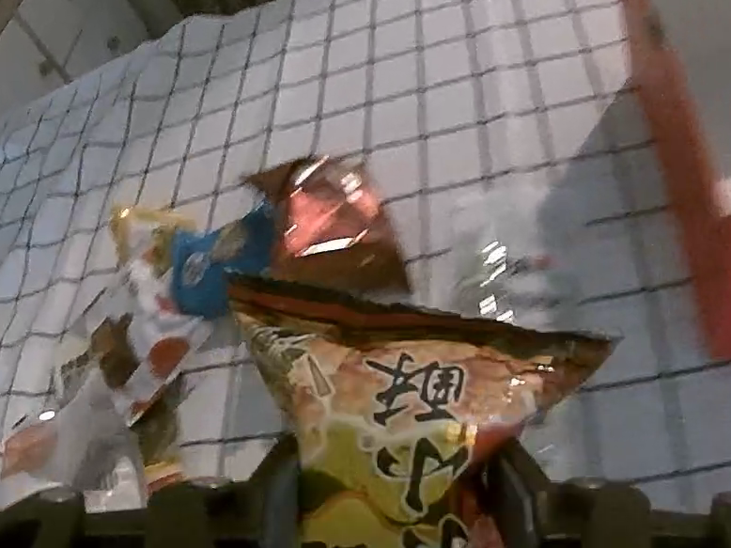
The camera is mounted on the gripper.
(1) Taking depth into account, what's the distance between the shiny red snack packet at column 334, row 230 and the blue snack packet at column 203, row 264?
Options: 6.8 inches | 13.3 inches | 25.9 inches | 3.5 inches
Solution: 3.5 inches
